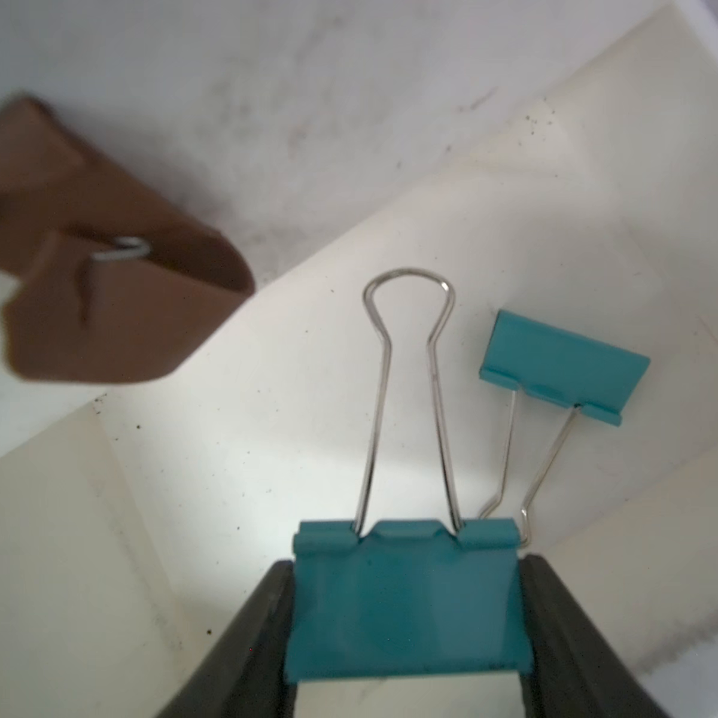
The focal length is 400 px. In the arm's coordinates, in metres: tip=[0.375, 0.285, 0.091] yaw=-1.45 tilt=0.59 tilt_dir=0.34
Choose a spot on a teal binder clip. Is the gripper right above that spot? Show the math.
Teal binder clip: pixel (410, 602)
Spot straight below the gripper: (408, 581)
Offset right in the picture: about 0.002 m
Offset up in the picture: about 0.001 m
Picture right, in the arm's axes = (cos(yaw), sin(yaw)) = (cos(-1.45), sin(-1.45)) = (0.121, -0.993)
Picture up, in the arm's axes = (-sin(yaw), cos(yaw)) = (0.993, 0.121)
Move = offset right * picture right + offset up * picture up = 0.002 * (0.121, -0.993) + 0.001 * (0.993, 0.121) = (0.001, -0.002) m
Target = tip + move = (0.375, 0.285) + (0.001, -0.002) = (0.376, 0.283) m
Distance to move = sqrt(0.001^2 + (-0.002)^2) = 0.002 m
Lined up (within 0.02 m)? 0.002 < 0.02, so yes
